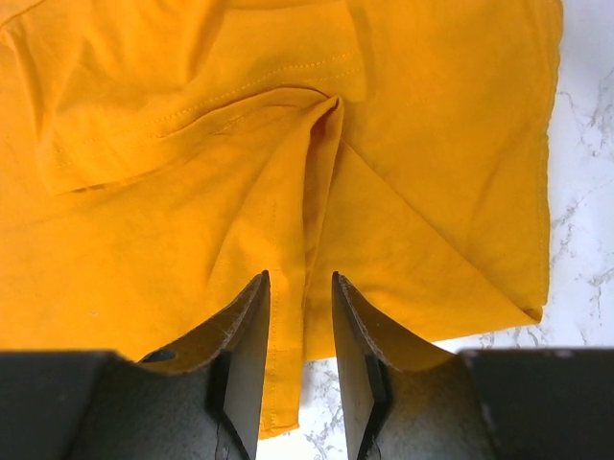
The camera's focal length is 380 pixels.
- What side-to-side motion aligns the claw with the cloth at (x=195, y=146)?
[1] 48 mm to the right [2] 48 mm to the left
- 2
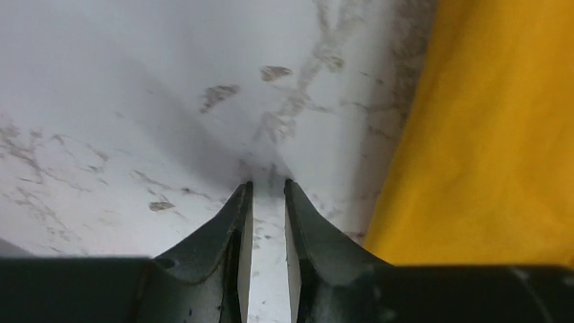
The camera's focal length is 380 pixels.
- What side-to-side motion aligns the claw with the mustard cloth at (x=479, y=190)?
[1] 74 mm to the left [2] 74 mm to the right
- 2
